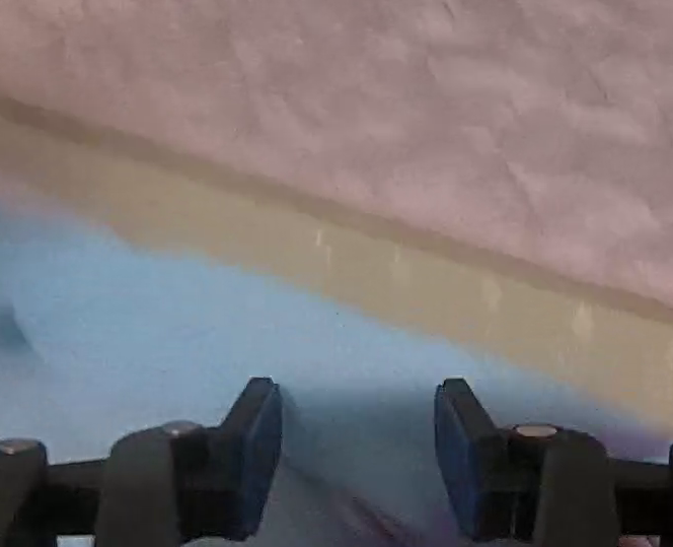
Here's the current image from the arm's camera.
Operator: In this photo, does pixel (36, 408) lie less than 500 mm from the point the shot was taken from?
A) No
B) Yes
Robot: B
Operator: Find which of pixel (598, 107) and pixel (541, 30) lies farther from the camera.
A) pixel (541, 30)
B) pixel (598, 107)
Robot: A
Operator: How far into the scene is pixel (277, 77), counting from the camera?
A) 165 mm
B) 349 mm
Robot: B
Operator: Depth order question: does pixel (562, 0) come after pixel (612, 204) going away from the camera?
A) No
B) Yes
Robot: B
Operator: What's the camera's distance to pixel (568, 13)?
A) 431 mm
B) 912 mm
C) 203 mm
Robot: A
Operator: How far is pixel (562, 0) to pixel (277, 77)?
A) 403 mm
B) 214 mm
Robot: B
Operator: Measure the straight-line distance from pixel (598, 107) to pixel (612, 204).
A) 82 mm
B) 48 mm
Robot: A
